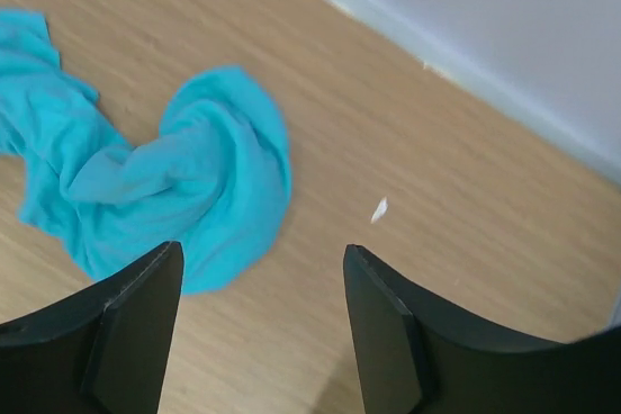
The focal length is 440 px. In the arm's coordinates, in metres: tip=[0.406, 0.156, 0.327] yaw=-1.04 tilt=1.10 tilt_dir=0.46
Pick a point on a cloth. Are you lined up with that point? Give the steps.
Cloth: pixel (207, 188)
Where the gripper would land if lowered straight down: (219, 281)
Offset right in the image: about -0.016 m
Offset up in the image: about 0.089 m
Image right, in the arm's axes = (cos(yaw), sin(yaw)) = (cos(-1.04), sin(-1.04)) = (0.506, -0.862)
Image up, in the arm's axes = (-sin(yaw), cos(yaw)) = (0.862, 0.506)
Move = offset right * image right + offset up * image up = -0.016 * (0.506, -0.862) + 0.089 * (0.862, 0.506) = (0.069, 0.059) m
Goal = tip + move = (0.406, 0.156) + (0.069, 0.059) = (0.475, 0.215) m
Distance to move = sqrt(0.069^2 + 0.059^2) = 0.091 m
Lined up (within 0.02 m)? 0.091 >= 0.02, so no
